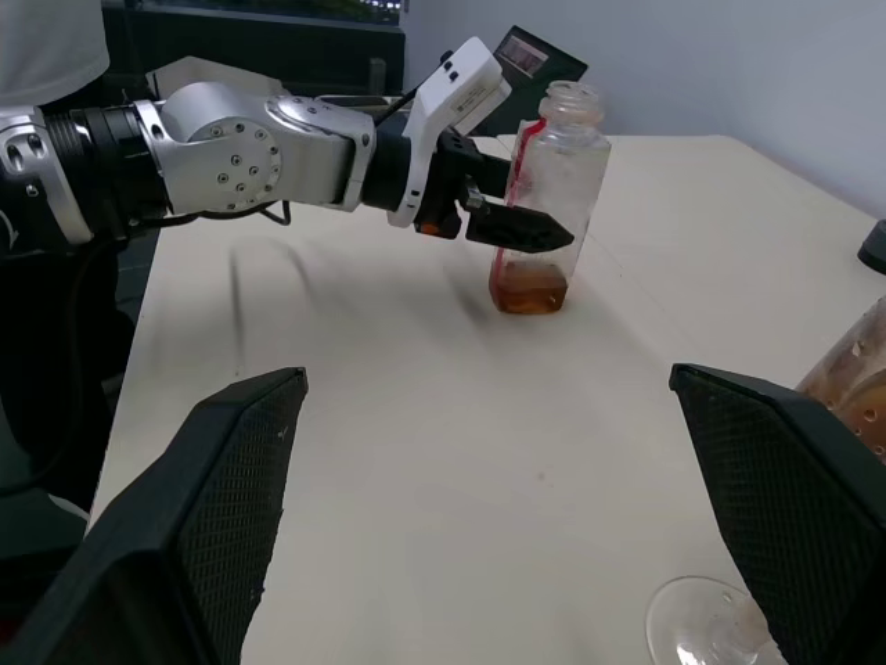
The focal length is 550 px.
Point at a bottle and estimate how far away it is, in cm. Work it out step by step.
Location: (561, 153)
Edge pixels: (521, 313), (579, 84)
Size in the image = sqrt((579 - 521)**2 + (313 - 84)**2) = 236 px
Physical size ~ 16.4 cm
Distance = focal length * physical size / size in the image = 550 * 16.4 / 236 = 38.2 cm
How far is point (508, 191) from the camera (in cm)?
38.2
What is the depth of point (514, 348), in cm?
38.8
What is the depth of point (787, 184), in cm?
70.5
